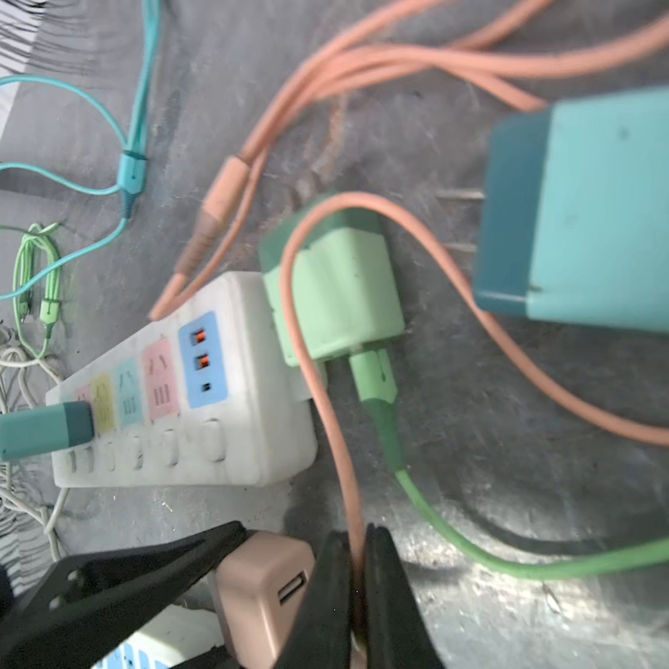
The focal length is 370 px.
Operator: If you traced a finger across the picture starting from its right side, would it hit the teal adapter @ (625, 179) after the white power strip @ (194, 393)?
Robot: no
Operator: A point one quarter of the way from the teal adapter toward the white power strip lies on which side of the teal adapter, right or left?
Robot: left
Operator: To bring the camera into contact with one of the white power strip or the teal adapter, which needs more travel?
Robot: the white power strip
